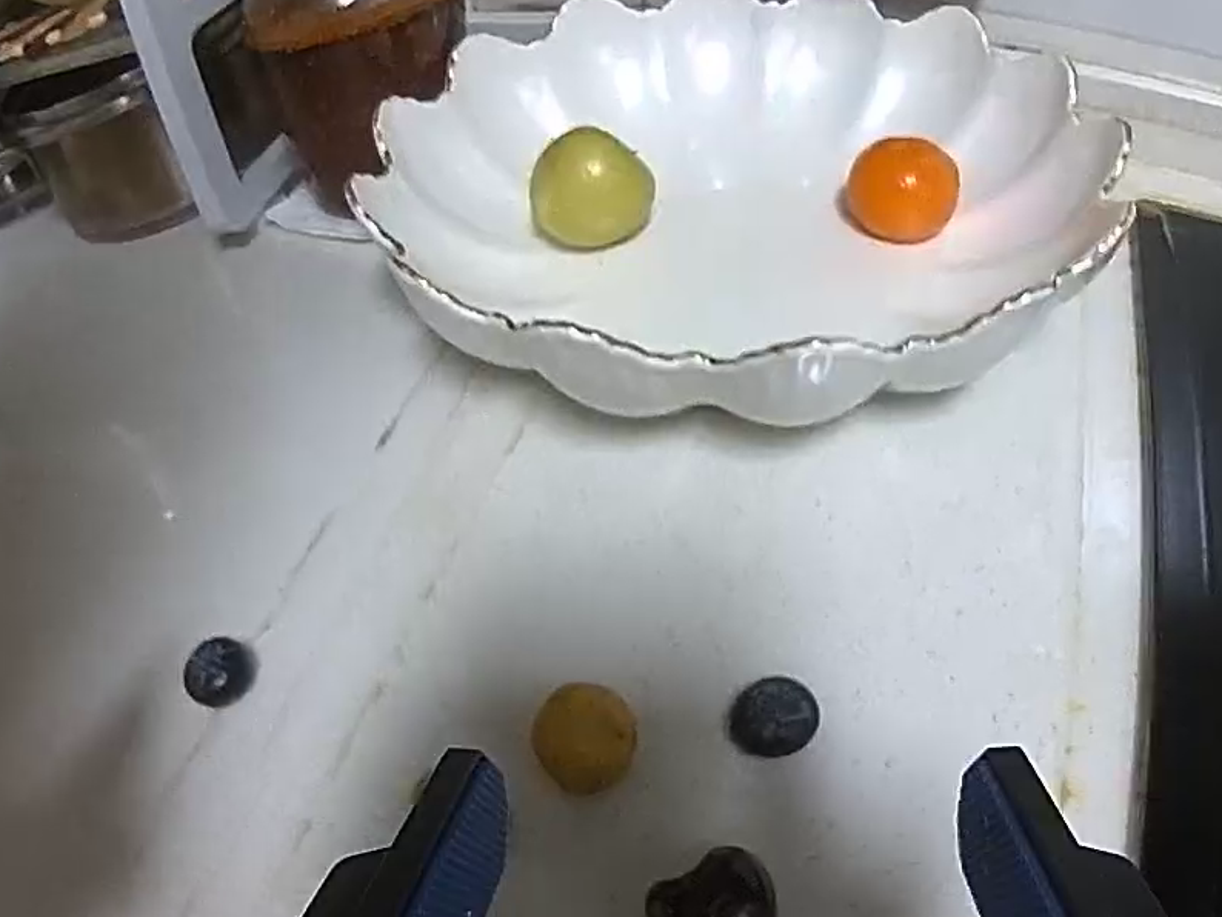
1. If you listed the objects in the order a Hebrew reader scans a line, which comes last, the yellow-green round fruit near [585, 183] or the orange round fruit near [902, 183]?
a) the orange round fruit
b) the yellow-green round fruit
b
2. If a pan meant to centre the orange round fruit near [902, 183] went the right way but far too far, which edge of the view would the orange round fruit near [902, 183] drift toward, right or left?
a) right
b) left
b
